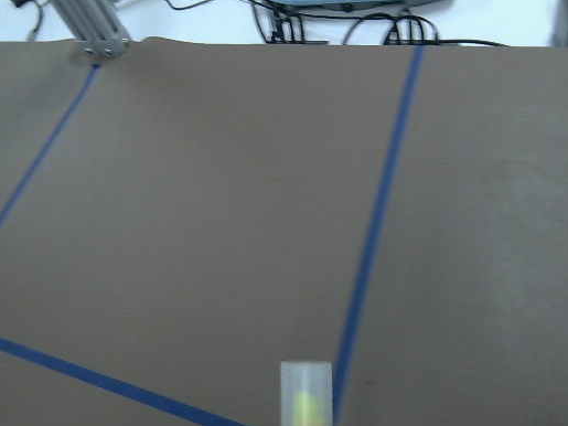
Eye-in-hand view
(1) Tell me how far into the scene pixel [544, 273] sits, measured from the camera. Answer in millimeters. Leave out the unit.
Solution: 382
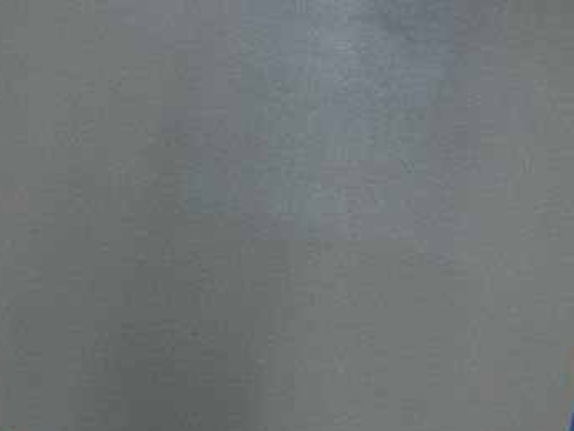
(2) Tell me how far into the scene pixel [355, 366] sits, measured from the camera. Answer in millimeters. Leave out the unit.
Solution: 417
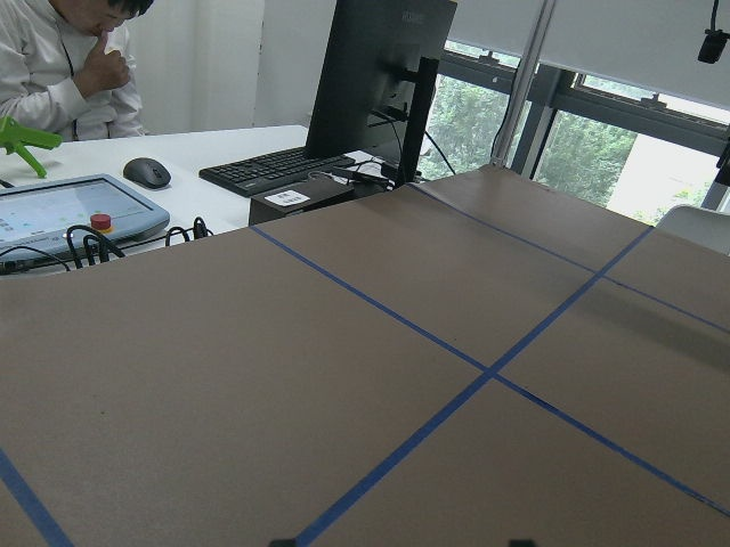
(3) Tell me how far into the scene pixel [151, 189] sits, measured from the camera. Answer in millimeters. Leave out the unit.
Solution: 1049
